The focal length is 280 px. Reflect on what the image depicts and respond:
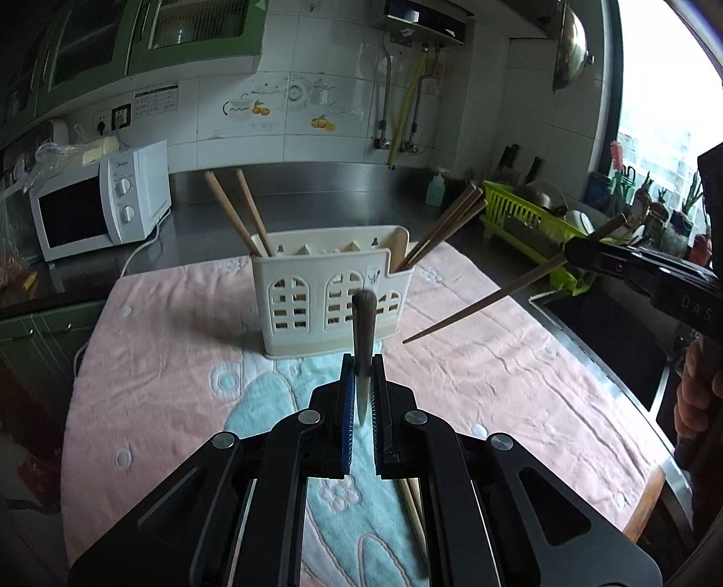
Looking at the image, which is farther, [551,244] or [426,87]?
[426,87]

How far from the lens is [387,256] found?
12.01 inches

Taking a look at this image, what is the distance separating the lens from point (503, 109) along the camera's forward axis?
0.925m

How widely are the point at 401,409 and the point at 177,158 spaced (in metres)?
1.074

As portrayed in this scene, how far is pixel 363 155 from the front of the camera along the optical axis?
1.038m

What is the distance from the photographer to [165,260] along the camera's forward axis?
0.500 m

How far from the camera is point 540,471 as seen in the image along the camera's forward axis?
0.050m

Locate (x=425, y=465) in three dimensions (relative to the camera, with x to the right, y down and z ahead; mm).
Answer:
(16, 46, 62)

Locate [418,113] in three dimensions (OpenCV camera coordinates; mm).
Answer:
(229, -751, 985)

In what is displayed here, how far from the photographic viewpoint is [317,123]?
89.6cm

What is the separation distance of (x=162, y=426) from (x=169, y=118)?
97.3 centimetres

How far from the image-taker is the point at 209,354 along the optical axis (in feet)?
1.037

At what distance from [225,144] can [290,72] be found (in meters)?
0.350

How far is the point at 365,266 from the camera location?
0.984ft

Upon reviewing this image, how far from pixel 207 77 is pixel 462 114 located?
3.196 ft

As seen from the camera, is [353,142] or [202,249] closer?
[202,249]

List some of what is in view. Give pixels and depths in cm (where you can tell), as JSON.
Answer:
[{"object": "cream plastic utensil holder", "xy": [326, 298], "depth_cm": 30.5}, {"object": "pink towel", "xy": [158, 361], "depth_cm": 28.5}, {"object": "white microwave", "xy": [100, 203]}, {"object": "green dish rack", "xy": [530, 222], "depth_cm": 67.5}, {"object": "soap bottle", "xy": [436, 190], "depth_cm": 104.6}]

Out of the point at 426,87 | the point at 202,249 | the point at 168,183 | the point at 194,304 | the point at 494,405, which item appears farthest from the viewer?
the point at 426,87
